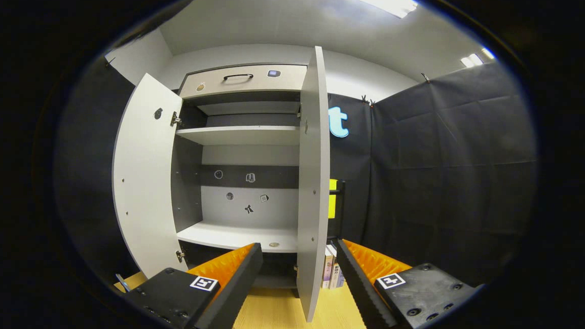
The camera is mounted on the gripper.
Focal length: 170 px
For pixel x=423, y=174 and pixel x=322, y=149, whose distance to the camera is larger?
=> pixel x=423, y=174
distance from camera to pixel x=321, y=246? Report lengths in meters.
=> 0.231
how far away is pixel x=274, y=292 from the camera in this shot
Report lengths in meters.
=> 0.482
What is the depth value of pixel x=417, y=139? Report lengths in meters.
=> 0.791
